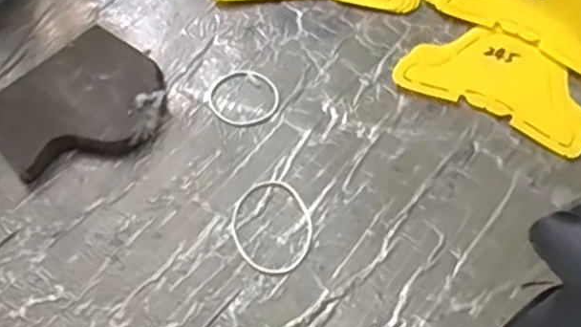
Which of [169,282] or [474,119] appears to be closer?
[169,282]

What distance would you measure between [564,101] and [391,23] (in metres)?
0.13

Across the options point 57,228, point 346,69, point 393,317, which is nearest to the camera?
point 393,317

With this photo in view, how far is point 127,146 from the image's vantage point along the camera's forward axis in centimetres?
42.8

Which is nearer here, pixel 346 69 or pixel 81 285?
pixel 81 285

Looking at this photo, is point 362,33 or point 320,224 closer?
point 320,224

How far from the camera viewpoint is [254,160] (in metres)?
0.43

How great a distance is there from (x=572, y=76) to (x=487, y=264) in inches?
5.83

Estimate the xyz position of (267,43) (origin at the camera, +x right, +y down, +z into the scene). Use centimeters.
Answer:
(-1.6, -8.5, 47.0)

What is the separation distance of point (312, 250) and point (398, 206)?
60 millimetres

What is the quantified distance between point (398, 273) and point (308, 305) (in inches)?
2.14

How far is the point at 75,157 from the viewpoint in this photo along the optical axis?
434mm

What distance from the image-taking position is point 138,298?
386mm

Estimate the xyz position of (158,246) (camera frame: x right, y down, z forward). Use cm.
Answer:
(-7.8, 4.9, 40.1)

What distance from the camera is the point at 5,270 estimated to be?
15.68 inches

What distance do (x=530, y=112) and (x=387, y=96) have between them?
92 millimetres

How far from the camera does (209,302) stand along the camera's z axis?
0.38 meters

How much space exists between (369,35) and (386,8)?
2.7 cm

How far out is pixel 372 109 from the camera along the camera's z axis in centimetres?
44.0

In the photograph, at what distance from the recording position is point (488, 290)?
14.82 inches

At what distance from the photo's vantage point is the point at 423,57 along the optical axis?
1.481 ft

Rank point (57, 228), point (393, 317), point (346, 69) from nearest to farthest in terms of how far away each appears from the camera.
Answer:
point (393, 317), point (57, 228), point (346, 69)

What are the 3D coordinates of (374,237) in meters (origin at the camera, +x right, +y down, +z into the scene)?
(0.049, 0.044, 0.396)
